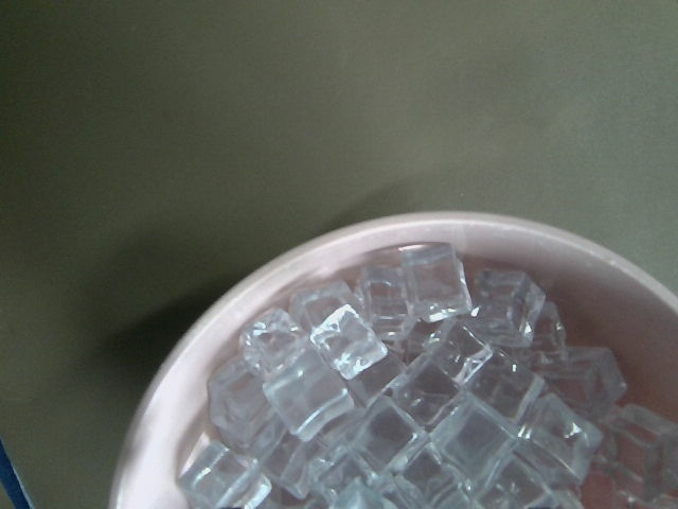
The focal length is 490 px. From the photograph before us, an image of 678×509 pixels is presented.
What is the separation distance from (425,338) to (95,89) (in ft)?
0.634

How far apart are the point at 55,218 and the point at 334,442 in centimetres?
17.1

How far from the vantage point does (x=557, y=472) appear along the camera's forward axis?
18.3 cm

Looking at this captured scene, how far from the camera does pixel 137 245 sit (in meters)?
0.239

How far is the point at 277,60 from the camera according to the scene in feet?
0.774

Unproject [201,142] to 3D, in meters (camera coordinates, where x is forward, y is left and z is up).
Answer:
(0.237, 0.067, 0.053)

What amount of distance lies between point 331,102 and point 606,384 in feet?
0.560

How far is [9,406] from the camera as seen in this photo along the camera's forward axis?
0.241m

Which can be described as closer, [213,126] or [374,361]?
[374,361]

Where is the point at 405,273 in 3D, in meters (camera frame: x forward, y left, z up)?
(0.184, -0.024, -0.008)

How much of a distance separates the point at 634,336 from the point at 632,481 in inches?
2.26

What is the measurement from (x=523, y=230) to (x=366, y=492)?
11.3cm

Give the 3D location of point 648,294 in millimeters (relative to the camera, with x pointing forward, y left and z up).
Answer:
(144, -91, -12)

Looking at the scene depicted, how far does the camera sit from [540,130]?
237 mm

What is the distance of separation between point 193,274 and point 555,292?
0.535ft

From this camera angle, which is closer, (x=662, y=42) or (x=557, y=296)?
(x=557, y=296)

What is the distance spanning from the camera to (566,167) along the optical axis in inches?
9.38

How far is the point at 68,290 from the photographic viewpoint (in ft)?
0.786

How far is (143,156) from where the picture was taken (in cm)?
23.7

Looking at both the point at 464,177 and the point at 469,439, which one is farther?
the point at 464,177

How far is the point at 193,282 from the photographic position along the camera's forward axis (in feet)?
0.787
